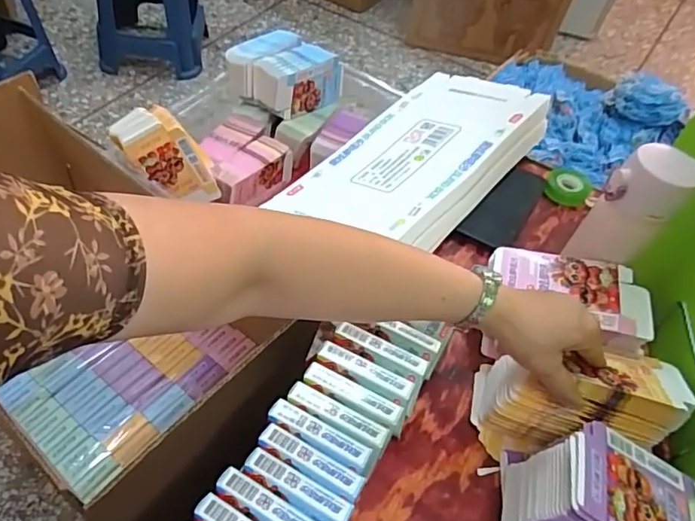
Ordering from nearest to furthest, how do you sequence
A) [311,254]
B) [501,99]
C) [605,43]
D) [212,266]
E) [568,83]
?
[212,266], [311,254], [501,99], [568,83], [605,43]

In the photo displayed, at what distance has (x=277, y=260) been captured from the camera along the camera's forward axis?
339mm

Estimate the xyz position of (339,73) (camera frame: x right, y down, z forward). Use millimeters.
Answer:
(-16, -305, 916)

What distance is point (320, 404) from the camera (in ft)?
1.513

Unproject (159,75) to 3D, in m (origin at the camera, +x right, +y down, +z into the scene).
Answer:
(-0.682, -0.665, 1.932)

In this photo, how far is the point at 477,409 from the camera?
1.803 feet

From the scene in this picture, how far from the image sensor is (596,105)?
1.130 m

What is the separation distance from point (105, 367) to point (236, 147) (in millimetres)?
405

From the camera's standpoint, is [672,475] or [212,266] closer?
[212,266]

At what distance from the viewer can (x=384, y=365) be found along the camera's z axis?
49.8 cm

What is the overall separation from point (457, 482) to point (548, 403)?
4.34 inches

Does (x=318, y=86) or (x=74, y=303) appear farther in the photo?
(x=318, y=86)

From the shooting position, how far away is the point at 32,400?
0.713m

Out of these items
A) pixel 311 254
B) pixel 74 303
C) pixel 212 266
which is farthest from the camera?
pixel 311 254

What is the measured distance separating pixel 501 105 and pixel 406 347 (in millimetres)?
438

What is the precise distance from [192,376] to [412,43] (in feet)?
6.006

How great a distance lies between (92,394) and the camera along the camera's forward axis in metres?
0.736

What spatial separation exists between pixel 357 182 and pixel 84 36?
5.997ft

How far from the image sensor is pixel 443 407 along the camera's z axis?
0.549 meters

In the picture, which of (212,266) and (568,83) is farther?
(568,83)

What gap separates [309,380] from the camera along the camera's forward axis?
18.65 inches

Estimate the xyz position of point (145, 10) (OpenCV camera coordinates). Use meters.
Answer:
(-0.796, -0.976, 2.117)

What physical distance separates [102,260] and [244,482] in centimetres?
24.4
